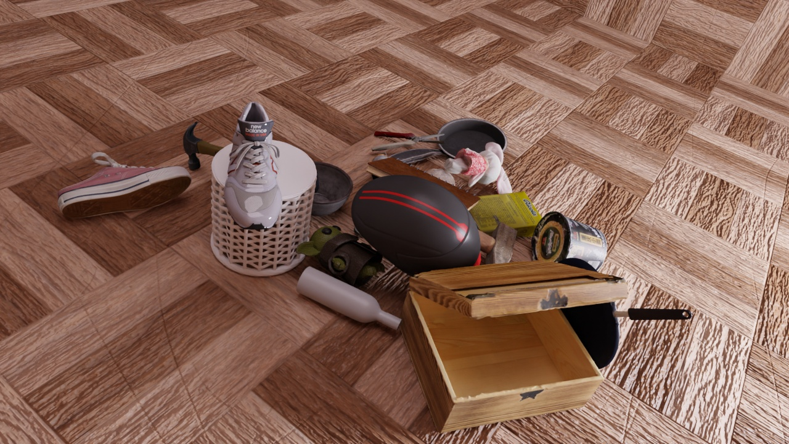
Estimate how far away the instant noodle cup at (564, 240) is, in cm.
120.8
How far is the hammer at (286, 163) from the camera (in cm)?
117.2
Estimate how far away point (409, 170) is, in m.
1.197
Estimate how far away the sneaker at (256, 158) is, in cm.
91.0
